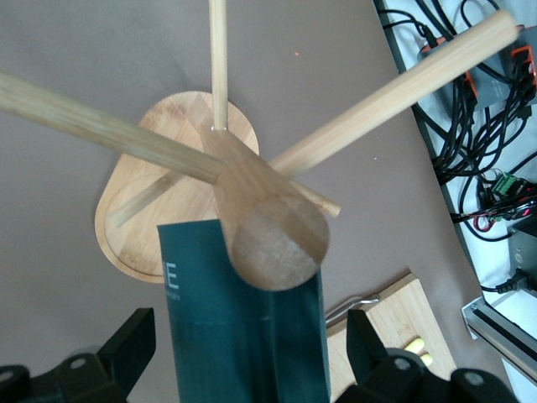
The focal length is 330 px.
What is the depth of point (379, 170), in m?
0.406
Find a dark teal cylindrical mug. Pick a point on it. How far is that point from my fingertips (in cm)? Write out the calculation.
Where the fingertips would meet: at (250, 328), depth: about 16.4 cm
Dark teal cylindrical mug: at (250, 344), depth: about 11.4 cm
Ahead = object depth - fingertip depth = 11.4 - 16.4 = -5.0 cm
Right of the fingertips: about 0.3 cm
Down from the fingertips: about -1.3 cm
Straight-line distance = sqrt(ahead^2 + right^2 + down^2) = sqrt((-5.0)^2 + 0.3^2 + (-1.3)^2) = 5.2 cm
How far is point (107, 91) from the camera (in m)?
0.309
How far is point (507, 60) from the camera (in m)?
0.370
